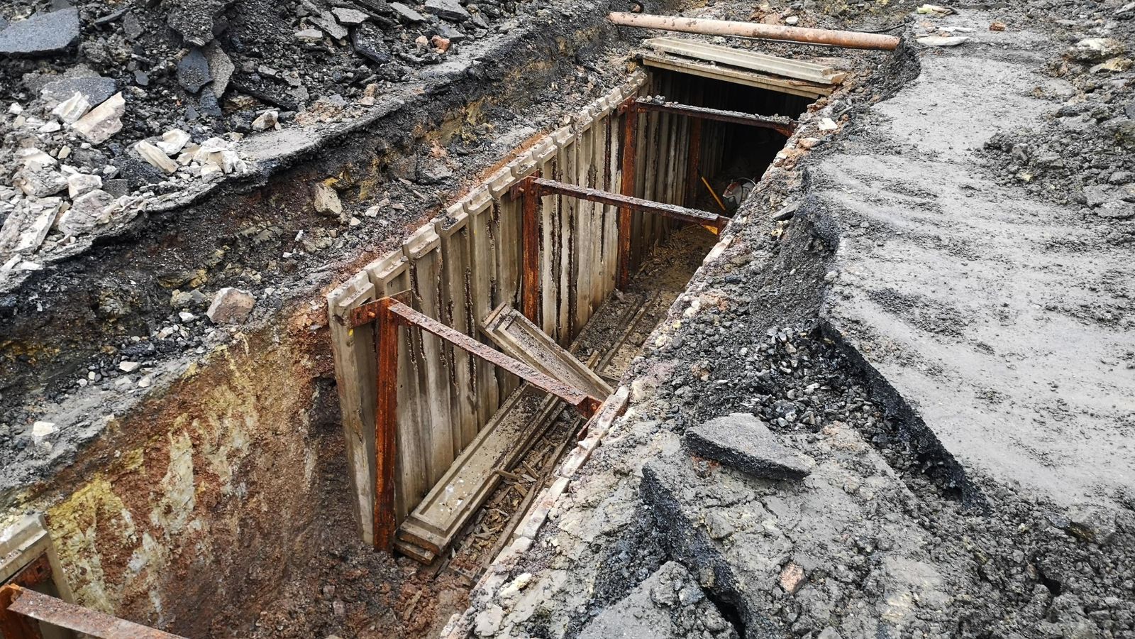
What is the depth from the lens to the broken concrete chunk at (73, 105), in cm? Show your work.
Edge pixels: (59, 119), (88, 97)
Real size parallel to the image plane: about 24.1 cm
Size in the image = sqrt((88 - 59)^2 + (119 - 97)^2) = 36 px
Focal length: about 740 px
Distance = focal length * real size / size in the image = 740 * 24.1 / 36 = 495.4 cm
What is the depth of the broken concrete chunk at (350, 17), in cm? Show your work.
Edge pixels: (331, 11), (368, 17)
Real size parallel to the image plane: about 32.2 cm
Size in the image = sqrt((368 - 331)^2 + (17 - 11)^2) = 37 px
Distance = focal length * real size / size in the image = 740 * 32.2 / 37 = 644.0 cm
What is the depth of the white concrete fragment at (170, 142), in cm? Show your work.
Edge pixels: (183, 130), (165, 153)
Real size parallel to the image plane: about 19.6 cm
Size in the image = sqrt((183 - 165)^2 + (153 - 130)^2) = 29 px
Distance = focal length * real size / size in the image = 740 * 19.6 / 29 = 500.1 cm
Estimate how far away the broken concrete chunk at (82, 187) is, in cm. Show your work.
Edge pixels: (68, 190), (101, 177)
Real size parallel to the image plane: about 21.3 cm
Size in the image = sqrt((101 - 68)^2 + (190 - 177)^2) = 35 px
Distance = focal length * real size / size in the image = 740 * 21.3 / 35 = 450.3 cm
